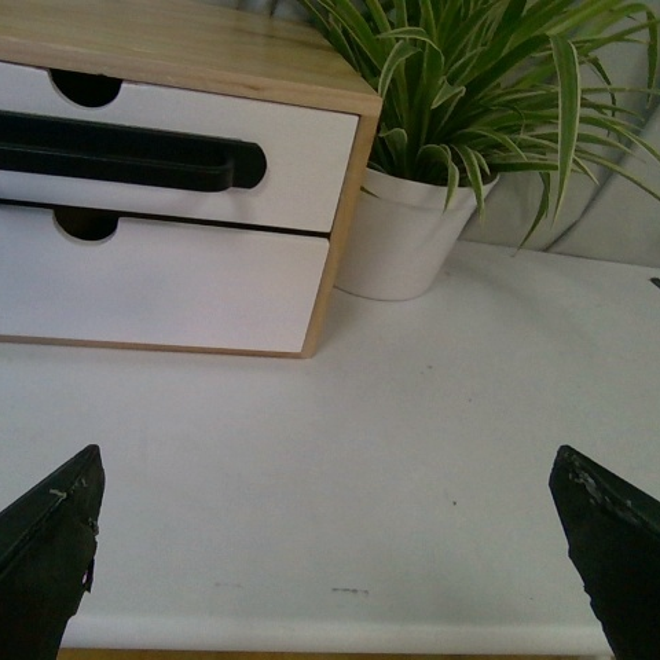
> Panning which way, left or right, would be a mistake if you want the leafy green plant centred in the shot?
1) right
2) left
2
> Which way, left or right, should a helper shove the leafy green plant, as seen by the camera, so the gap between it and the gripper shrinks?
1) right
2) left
2
